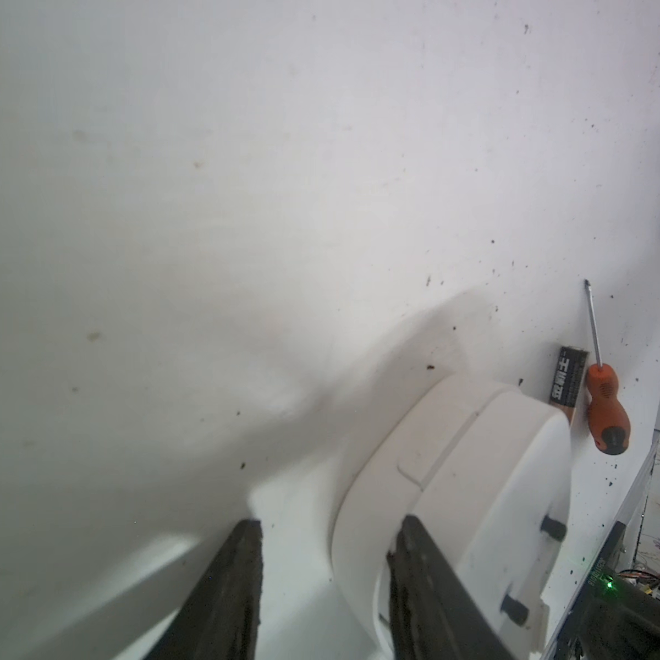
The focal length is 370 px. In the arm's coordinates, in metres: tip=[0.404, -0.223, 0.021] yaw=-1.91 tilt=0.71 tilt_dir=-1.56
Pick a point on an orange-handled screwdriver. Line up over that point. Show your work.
Orange-handled screwdriver: at (609, 420)
Spot straight below the gripper: (299, 504)
Error right in the image ≈ 0.271 m
Error up in the image ≈ -0.061 m (measured parallel to the ground, though from here the point appears above the landing spot)
Image right, in the arm's axes = (cos(yaw), sin(yaw)) = (cos(-1.91), sin(-1.91)) = (-0.333, -0.943)
Image up, in the arm's axes = (-sin(yaw), cos(yaw)) = (0.943, -0.333)
Move = error right × image right + error up × image up = 0.271 × (-0.333, -0.943) + (-0.061) × (0.943, -0.333) = (-0.148, -0.235) m
New position = tip + move = (0.404, -0.223) + (-0.148, -0.235) = (0.256, -0.458) m
Distance to move = √((-0.148)² + (-0.235)²) = 0.278 m
Lined up before moving (within 0.02 m)? 0.278 ≥ 0.02, so no
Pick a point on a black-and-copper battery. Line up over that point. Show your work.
Black-and-copper battery: at (568, 374)
Spot straight below the gripper: (299, 504)
Error right in the image ≈ 0.188 m
Error up in the image ≈ -0.008 m (measured parallel to the ground, though from here the point appears above the landing spot)
Image right, in the arm's axes = (cos(yaw), sin(yaw)) = (cos(-1.91), sin(-1.91)) = (-0.333, -0.943)
Image up, in the arm's axes = (-sin(yaw), cos(yaw)) = (0.943, -0.333)
Move = error right × image right + error up × image up = 0.188 × (-0.333, -0.943) + (-0.008) × (0.943, -0.333) = (-0.070, -0.175) m
New position = tip + move = (0.404, -0.223) + (-0.070, -0.175) = (0.334, -0.398) m
Distance to move = √((-0.070)² + (-0.175)²) = 0.188 m
Lined up before moving (within 0.02 m)? 0.188 ≥ 0.02, so no
